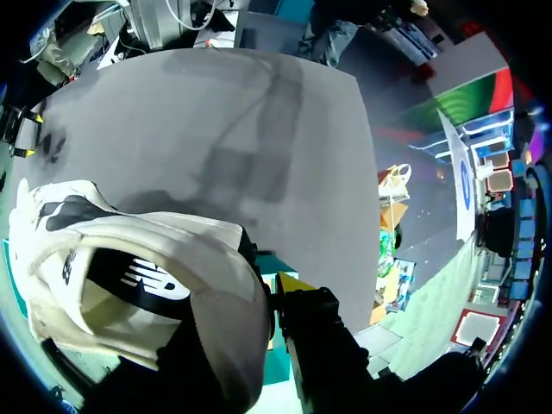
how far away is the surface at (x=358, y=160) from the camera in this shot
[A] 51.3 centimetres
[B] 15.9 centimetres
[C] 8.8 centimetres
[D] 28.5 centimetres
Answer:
A
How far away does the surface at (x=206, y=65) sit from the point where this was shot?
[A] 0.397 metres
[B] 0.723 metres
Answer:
A
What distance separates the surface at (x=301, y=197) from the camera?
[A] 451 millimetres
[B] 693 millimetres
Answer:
A
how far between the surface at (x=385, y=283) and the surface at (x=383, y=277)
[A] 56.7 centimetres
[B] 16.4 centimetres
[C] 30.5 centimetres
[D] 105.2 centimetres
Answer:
C
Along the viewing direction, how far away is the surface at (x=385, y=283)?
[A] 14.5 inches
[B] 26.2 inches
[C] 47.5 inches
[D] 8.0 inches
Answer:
C
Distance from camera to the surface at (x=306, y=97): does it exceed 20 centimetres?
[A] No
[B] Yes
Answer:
B
